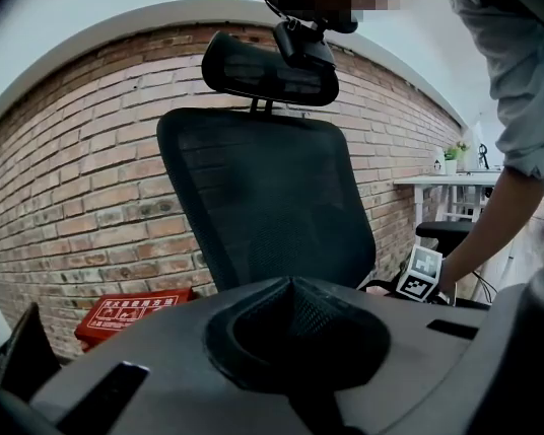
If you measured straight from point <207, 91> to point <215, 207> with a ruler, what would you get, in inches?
Best guess: 18.7 inches.

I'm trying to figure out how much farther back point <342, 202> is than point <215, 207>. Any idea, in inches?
4.9 inches, approximately.

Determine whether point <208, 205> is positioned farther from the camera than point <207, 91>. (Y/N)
N

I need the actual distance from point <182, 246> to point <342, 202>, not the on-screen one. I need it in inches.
The distance is about 21.8 inches.

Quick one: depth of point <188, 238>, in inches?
It's roughly 19.8 inches from the lens.

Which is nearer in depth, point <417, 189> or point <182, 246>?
Point <182, 246>, it seems.

